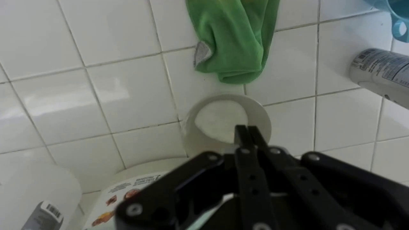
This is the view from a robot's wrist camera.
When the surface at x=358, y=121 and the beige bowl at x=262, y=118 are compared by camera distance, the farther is the surface at x=358, y=121.
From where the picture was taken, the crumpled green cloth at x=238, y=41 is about 30.0 centimeters away.
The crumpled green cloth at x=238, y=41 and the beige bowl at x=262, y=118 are 10.9 centimeters apart.
